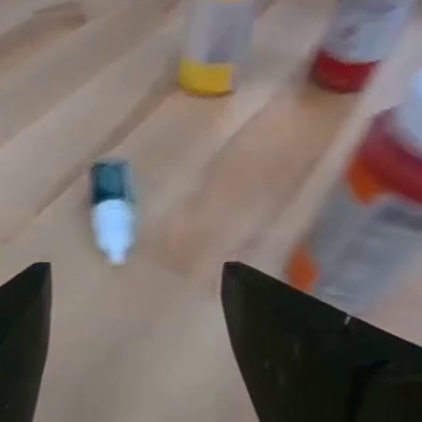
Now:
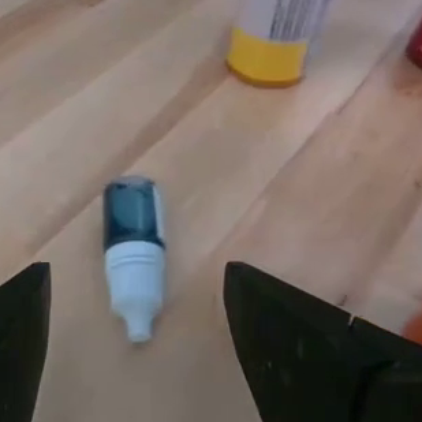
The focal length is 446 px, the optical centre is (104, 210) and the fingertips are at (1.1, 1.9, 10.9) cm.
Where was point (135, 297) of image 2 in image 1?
[114, 237]
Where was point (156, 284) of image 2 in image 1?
[129, 229]
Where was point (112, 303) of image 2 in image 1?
[97, 242]
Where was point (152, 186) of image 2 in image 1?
[125, 164]
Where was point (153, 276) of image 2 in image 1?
[127, 223]
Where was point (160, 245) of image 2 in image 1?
[132, 202]
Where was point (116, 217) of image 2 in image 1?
[101, 185]
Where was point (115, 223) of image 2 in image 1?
[100, 188]
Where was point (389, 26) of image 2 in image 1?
[297, 52]
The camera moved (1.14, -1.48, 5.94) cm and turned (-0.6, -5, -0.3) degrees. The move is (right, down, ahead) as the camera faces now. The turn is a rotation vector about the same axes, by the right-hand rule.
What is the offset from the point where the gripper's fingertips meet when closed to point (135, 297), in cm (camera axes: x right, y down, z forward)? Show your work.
Same point in image 1: (114, 237)
Lens distortion: small
Without the rotation = (114, 237) rotated by (0.6, 5, 0.3) degrees = (153, 233)
Shift in y = 233 - 297 = -64 px
Pixels from centre = 233 - 210 = 23 px
Depth = (focal length * move down - pixels from centre * move ahead) / shift = (446 * (-1.48) - 23 * 5.94) / (-64) = (-660.08 - 136.62) / (-64) = -796.7 / (-64) = 12.4 cm
Right of the camera = (x - centre x) * depth / focal length = (135 - 104) * 12.4 / 446 = 0.9 cm
Down from the camera = (y - centre y) * depth / focal length = (297 - 210) * 12.4 / 446 = 2.4 cm
From the fingertips = (right, down, depth) - fingertips = (0.9, 2.4, 12.4) - (1.1, 1.9, 10.9) = (-0.2, 0.5, 1.5) cm
If I closed now, would that point be between the fingertips? maybe
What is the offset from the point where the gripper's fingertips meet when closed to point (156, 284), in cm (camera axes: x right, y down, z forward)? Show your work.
Same point in image 1: (129, 229)
Lens distortion: small
Without the rotation = (129, 229) rotated by (0.6, 5, 0.3) degrees = (168, 225)
Shift in y = 225 - 284 = -59 px
Pixels from centre = 225 - 210 = 15 px
Depth = (focal length * move down - pixels from centre * move ahead) / shift = (446 * (-1.48) - 15 * 5.94) / (-59) = (-660.08 - 89.1) / (-59) = -749.18 / (-59) = 12.7 cm
Right of the camera = (x - centre x) * depth / focal length = (156 - 104) * 12.7 / 446 = 1.5 cm
Down from the camera = (y - centre y) * depth / focal length = (284 - 210) * 12.7 / 446 = 2.1 cm
From the fingertips = (right, down, depth) - fingertips = (1.5, 2.1, 12.7) - (1.1, 1.9, 10.9) = (0.4, 0.2, 1.8) cm
If I closed now, would that point be between the fingertips? no
